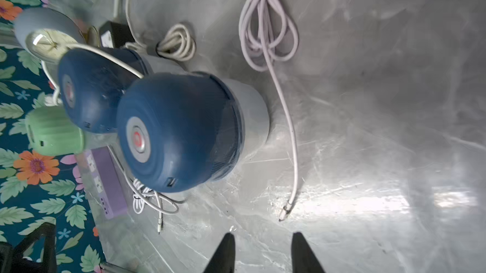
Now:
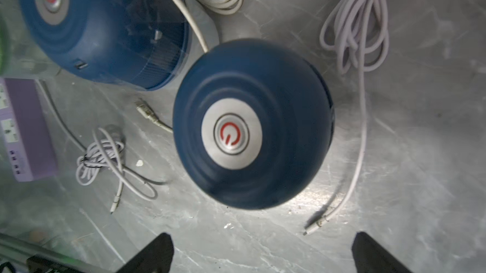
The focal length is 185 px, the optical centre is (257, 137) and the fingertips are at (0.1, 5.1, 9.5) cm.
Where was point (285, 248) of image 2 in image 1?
[279, 241]
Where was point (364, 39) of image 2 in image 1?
[262, 37]
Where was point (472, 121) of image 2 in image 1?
[396, 67]
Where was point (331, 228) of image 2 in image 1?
[308, 213]
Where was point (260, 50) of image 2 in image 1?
[148, 83]
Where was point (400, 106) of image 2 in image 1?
[325, 78]
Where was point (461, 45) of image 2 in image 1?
[356, 3]
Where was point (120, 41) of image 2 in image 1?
[102, 104]
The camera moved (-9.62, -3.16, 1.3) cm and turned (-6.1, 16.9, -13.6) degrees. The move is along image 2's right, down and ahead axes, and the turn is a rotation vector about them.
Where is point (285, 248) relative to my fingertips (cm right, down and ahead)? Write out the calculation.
In image 1: (279, 241)
Lens distortion: small
With the camera's turn undone = (279, 241) rotated by (6.1, -16.9, 13.6) degrees = (202, 215)
Shift in x = 202 - 285 = -83 px
Pixels from centre = 202 - 257 = -55 px
Depth = (focal length · move right - pixels from centre · move ahead) / shift = (185 · (-9.62) - (-55) · 1.3) / (-83) = (-1779.7 - (-71.5)) / (-83) = -1708.2 / (-83) = 20.6 cm
Right of the camera ≈ 3.1 cm
Down from the camera ≈ 11.6 cm
Offset = (right, down, depth) - fingertips = (3.1, 11.6, 20.6) - (0.1, 5.1, 9.5) = (3.0, 6.5, 11.1) cm
Between the fingers? no
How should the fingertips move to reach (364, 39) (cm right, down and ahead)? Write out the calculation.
In image 1: (262, 37)
Lens distortion: small
With the camera's turn undone = (262, 37) rotated by (6.1, -16.9, 13.6) degrees = (234, 6)
Shift in x = 234 - 364 = -130 px
Pixels from centre = 234 - 257 = -23 px
Depth = (focal length · move right - pixels from centre · move ahead) / shift = (185 · (-9.62) - (-23) · 1.3) / (-130) = (-1779.7 - (-29.9)) / (-130) = -1749.8 / (-130) = 13.5 cm
Right of the camera ≈ 7.8 cm
Down from the camera ≈ -6.7 cm
Offset = (right, down, depth) - fingertips = (7.8, -6.7, 13.5) - (0.1, 5.1, 9.5) = (7.7, -11.8, 4.0) cm
Between the fingers? no
